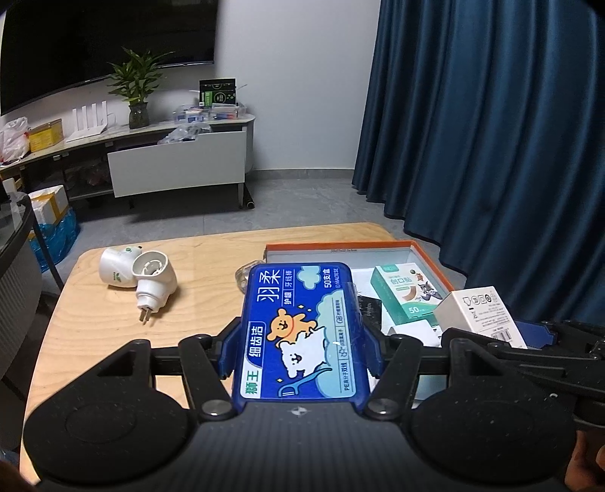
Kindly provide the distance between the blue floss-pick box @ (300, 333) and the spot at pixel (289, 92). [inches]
roughly 61.1 inches
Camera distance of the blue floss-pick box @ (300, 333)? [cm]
I'd estimate 12.3 centimeters.
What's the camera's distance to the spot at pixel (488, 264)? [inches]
Estimated at 33.7 inches.
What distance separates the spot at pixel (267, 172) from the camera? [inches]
About 63.6 inches from the camera.
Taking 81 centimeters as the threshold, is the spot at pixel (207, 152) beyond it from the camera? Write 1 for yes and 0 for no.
1
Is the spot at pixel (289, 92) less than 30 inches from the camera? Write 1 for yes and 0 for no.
0
